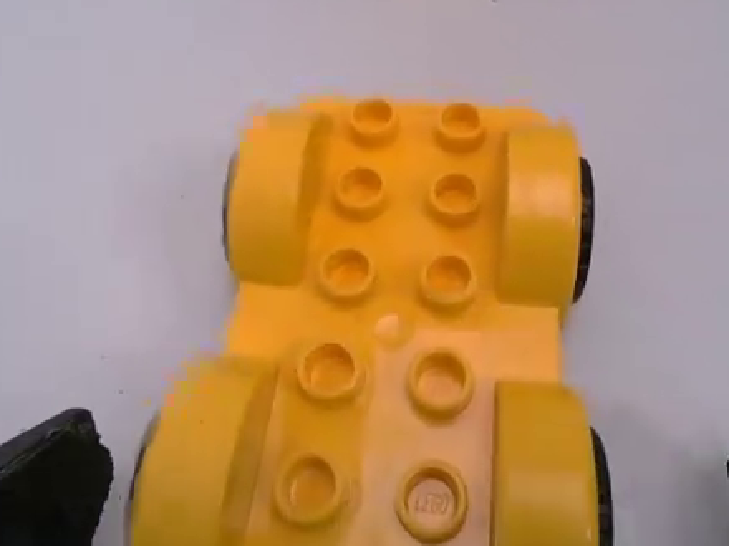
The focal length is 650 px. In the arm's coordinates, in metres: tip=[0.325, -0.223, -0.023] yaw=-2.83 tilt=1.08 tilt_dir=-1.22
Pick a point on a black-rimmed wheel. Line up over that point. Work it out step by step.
Black-rimmed wheel: at (585, 166)
Where the gripper would land: (416, 449)
Offset right in the picture ≈ 0.031 m
Offset up in the picture ≈ 0.043 m
Picture right, in the arm's axes = (cos(yaw), sin(yaw)) = (cos(-2.83), sin(-2.83)) = (-0.952, -0.307)
Picture up, in the arm's axes = (-sin(yaw), cos(yaw)) = (0.307, -0.952)
Move = offset right × picture right + offset up × picture up = 0.031 × (-0.952, -0.307) + 0.043 × (0.307, -0.952) = (-0.016, -0.050) m
New position = tip + move = (0.325, -0.223) + (-0.016, -0.050) = (0.309, -0.273) m
Distance to move = √((-0.016)² + (-0.050)²) = 0.052 m
Already lined up (within 0.02 m)? 0.052 ≥ 0.02, so no
